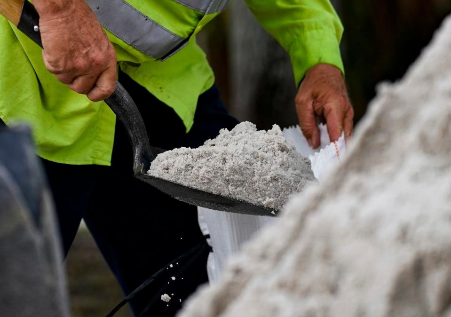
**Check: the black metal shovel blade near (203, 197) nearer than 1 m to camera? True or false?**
false

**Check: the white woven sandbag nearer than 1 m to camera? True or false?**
false

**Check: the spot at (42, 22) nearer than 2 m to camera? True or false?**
true

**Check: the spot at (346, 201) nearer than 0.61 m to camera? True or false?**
false

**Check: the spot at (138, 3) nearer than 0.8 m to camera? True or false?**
false

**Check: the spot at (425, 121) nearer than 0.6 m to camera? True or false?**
false

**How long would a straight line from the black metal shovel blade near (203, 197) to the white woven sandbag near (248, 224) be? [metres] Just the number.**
0.22

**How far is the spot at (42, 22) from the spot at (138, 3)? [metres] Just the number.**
0.23

